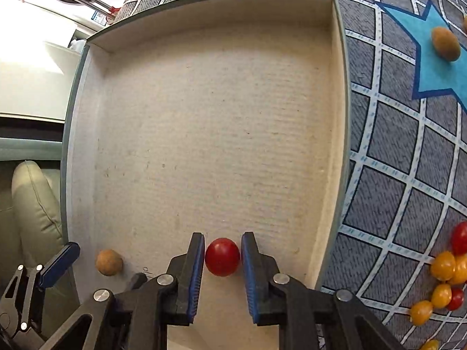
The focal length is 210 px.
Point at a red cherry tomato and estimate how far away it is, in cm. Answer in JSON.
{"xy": [221, 259], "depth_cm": 11.5}
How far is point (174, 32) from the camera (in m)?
0.138
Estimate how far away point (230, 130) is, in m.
0.129
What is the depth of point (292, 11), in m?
0.095
